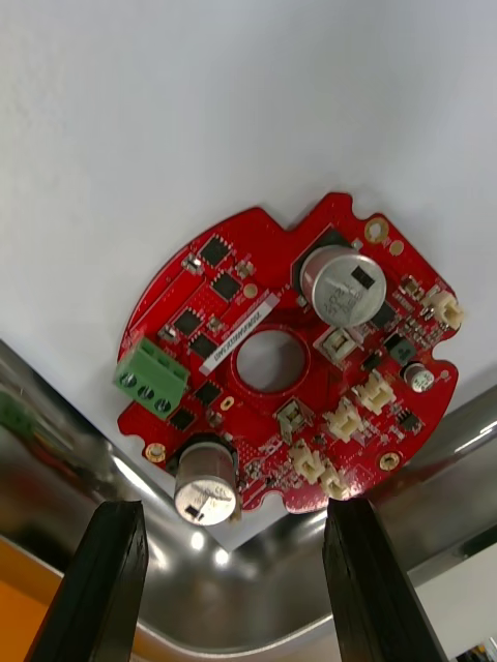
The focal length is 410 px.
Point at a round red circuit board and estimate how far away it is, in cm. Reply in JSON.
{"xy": [249, 272], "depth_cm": 10.0}
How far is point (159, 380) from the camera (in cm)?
9.9
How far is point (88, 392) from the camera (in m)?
0.11
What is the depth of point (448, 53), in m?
0.09
